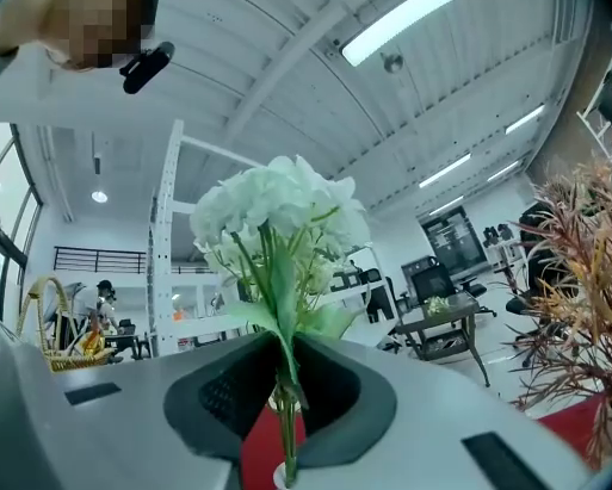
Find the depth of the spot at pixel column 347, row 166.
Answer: About 2.78 meters
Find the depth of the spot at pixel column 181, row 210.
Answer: About 0.55 meters
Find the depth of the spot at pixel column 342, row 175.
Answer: About 2.93 meters
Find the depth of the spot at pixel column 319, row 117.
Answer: About 1.83 meters
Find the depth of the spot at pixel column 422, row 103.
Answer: About 1.84 meters
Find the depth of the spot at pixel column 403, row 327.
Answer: About 1.19 meters
